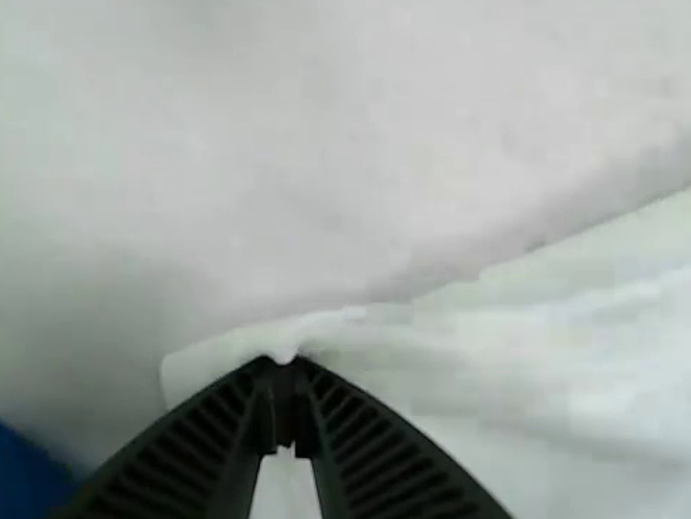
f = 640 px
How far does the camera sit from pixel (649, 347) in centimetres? 11.9 centimeters.
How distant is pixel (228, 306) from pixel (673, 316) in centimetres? 8.0 centimeters.
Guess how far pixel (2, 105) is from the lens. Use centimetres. 10.0 centimeters.
